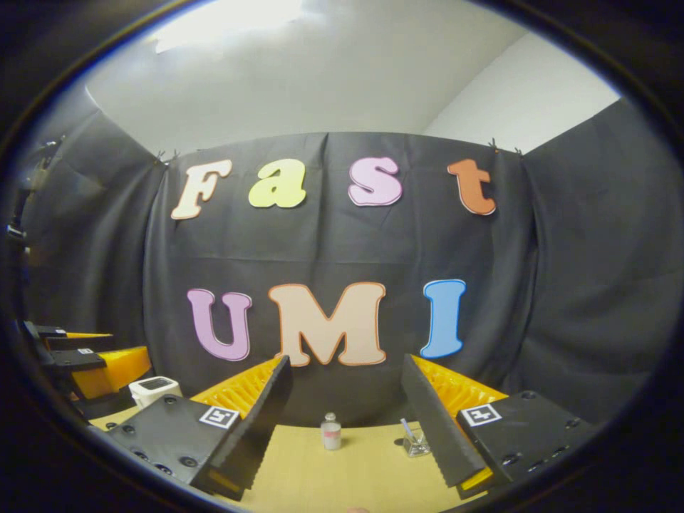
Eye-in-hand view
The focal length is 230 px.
1. Not the pixel distance, the real one: how far is pixel 449,330 from pixel 467,277? Reply in plain English.
Looks like 213 mm.
2. Estimate depth: pixel 494,215. Reply in plain English.
Depth: 761 mm.
3. Along the viewing direction, how far away is pixel 263,351? Reply in plain English.
I'd say 686 mm.
4. Looking at this photo, what's the depth of pixel 216,219? Reply in plain English.
Somewhere near 776 mm.
5. How far off is pixel 467,277 from whoever took this picture? Reply in plain English.
About 711 mm from the camera.
